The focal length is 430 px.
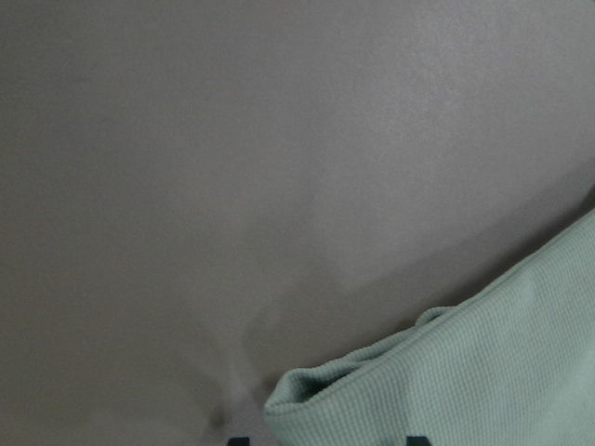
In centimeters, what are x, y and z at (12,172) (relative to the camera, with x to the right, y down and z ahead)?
(-9.8, -1.8, 14.7)

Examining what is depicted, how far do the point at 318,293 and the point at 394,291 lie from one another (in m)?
0.035

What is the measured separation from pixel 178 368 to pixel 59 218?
0.069 metres

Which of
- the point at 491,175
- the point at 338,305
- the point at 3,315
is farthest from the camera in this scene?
the point at 491,175

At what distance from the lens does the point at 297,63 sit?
0.178 metres

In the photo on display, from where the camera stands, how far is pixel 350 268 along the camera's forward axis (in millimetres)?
182

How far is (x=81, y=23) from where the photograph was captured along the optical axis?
15.5 cm

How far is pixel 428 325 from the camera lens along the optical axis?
16.8cm

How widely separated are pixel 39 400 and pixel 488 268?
0.190 meters

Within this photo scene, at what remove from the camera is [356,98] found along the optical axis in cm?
18.5

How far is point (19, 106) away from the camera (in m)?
0.148

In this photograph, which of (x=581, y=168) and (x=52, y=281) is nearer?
(x=52, y=281)

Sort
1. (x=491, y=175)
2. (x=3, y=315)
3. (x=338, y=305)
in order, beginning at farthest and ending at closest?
(x=491, y=175) → (x=338, y=305) → (x=3, y=315)

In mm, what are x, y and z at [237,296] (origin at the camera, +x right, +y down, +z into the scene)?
(-24, 28, 168)

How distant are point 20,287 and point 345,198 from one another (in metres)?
0.124

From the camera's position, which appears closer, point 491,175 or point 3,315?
point 3,315

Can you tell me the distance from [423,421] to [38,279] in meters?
0.145

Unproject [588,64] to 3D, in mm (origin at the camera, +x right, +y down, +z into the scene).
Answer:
(151, -83, 222)

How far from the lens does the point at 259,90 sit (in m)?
0.173

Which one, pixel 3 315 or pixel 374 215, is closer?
pixel 3 315

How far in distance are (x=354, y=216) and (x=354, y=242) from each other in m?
0.011

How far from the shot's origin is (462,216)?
0.198m

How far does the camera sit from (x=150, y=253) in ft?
0.524
